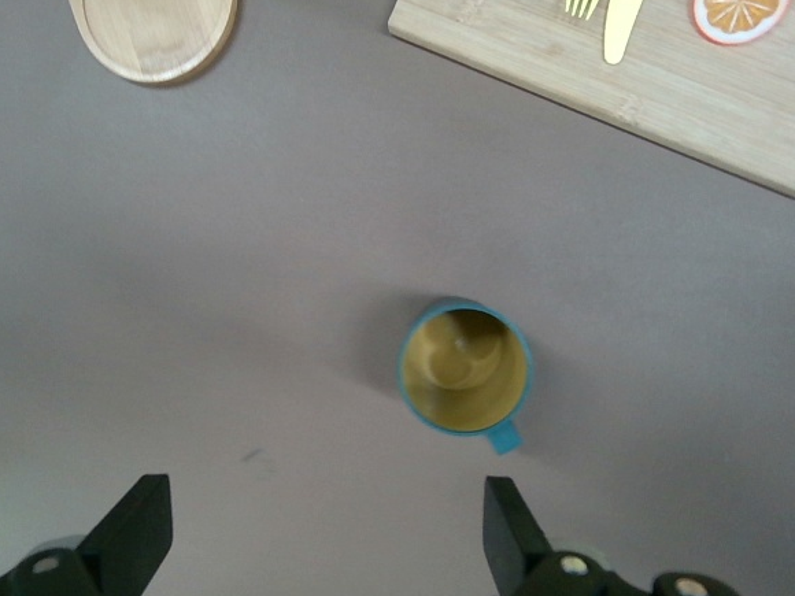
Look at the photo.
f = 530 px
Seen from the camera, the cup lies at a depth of 423 millimeters.
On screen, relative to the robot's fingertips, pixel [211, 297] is higher.
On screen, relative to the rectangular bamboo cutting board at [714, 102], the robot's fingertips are lower.
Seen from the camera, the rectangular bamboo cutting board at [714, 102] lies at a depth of 368 millimeters.
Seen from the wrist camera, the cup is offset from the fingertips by 92 millimeters to the right.
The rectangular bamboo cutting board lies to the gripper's right.
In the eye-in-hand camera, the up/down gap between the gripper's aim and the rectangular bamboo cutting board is 186 millimeters up.
